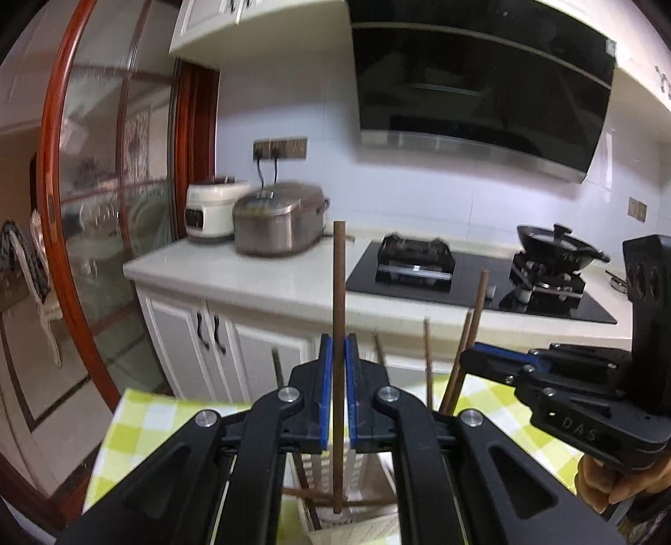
- The point at x=163, y=179 is how far from the camera?
(A) 40.2 inches
(B) 19.8 inches
(C) 81.8 inches
(D) 166.4 inches
- A
- From the camera's viewpoint, is the point at x=541, y=149 closer in than the point at x=431, y=199?
(A) No
(B) Yes
- B
- Estimate the camera's range to the point at x=415, y=294.
(A) 23.0 inches
(B) 37.1 inches
- A
- Is the point at x=215, y=359 at less than 40 inches from the camera?
(A) Yes
(B) No
- A
- What's the distance to the point at x=236, y=330 from the camera position?
(A) 26.6 inches
(B) 56.7 inches
(C) 120.8 inches
(D) 12.5 inches
- A
- How far is the point at x=115, y=308 from where the picture was taken?
(A) 8.8 inches
(B) 32.6 inches
(C) 16.9 inches
(D) 62.9 inches
- B
